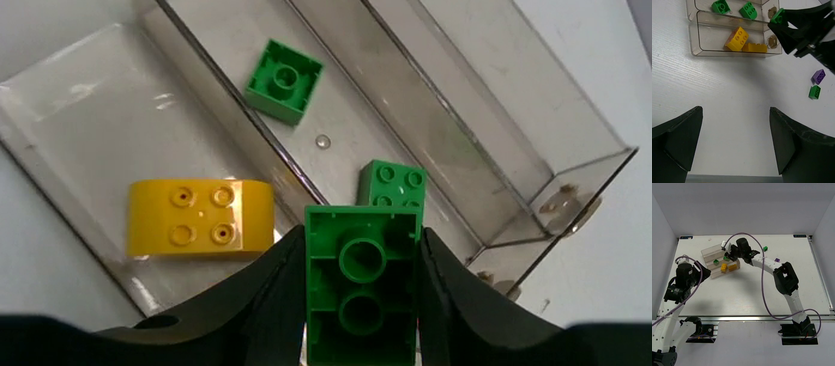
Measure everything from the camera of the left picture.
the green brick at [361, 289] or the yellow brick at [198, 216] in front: the green brick
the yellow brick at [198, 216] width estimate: 33 mm
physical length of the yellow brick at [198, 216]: 61 mm
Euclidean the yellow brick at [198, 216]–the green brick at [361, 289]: 99 mm
